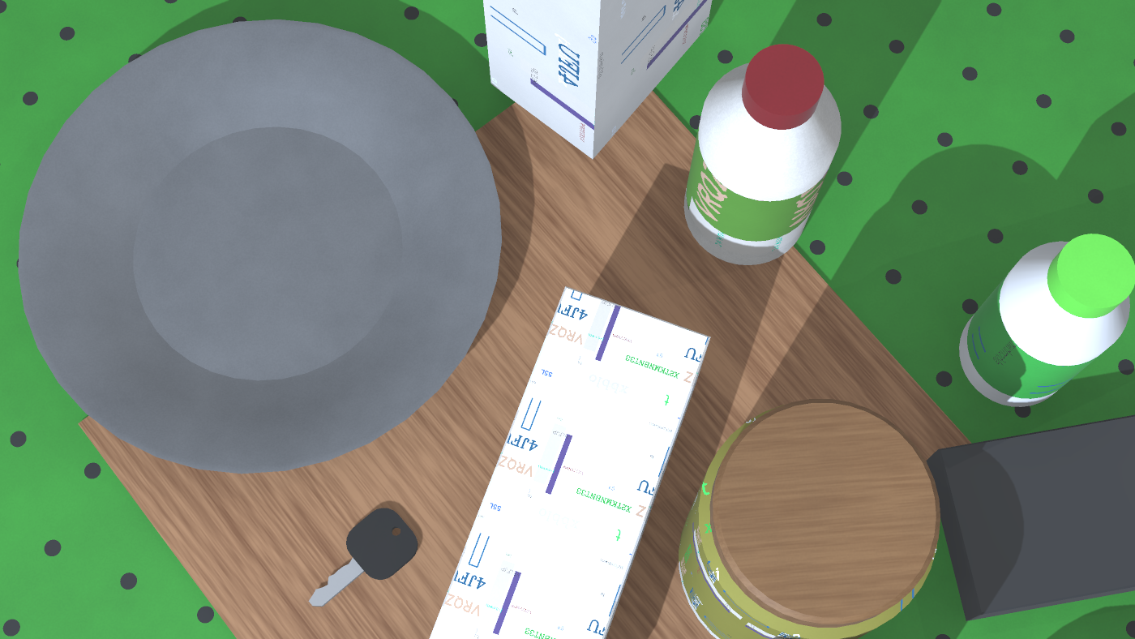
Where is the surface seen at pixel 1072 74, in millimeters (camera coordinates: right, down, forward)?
(240, -117, 753)

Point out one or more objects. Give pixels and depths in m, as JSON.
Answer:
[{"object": "plate", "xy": [259, 246], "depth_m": 0.718}, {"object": "bottle", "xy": [761, 156], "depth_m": 0.622}]

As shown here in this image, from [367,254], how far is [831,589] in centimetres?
27.7

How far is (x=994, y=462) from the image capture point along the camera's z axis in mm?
669

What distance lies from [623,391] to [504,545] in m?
0.077

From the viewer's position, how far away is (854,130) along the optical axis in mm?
743

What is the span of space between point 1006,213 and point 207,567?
0.394 meters

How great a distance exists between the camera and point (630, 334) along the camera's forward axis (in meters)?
0.637

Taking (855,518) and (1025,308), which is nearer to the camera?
(855,518)

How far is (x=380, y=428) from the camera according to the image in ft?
2.213

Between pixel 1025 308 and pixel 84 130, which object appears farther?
pixel 84 130

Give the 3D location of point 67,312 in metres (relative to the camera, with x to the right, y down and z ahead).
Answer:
(-0.220, -0.003, 0.696)

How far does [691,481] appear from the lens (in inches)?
27.21

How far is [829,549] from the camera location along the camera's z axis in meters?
0.554

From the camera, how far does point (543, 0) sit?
0.626m

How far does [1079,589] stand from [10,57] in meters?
0.541

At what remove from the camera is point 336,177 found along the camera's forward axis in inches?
28.67

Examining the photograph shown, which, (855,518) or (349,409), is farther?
(349,409)
